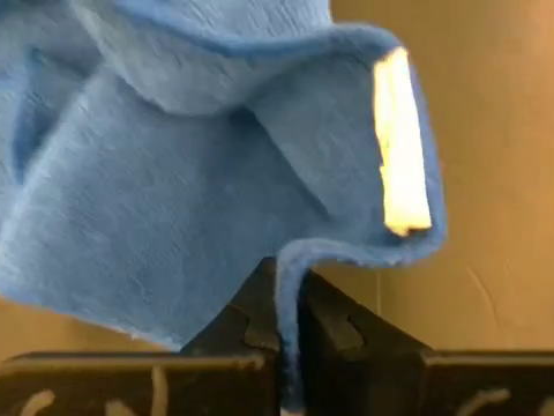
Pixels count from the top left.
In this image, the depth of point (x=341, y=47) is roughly 8.5 centimetres.
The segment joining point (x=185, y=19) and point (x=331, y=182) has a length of 5.3 centimetres.
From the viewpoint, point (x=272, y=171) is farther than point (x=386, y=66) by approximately 2.7 centimetres.
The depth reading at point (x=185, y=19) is 8.8 centimetres.
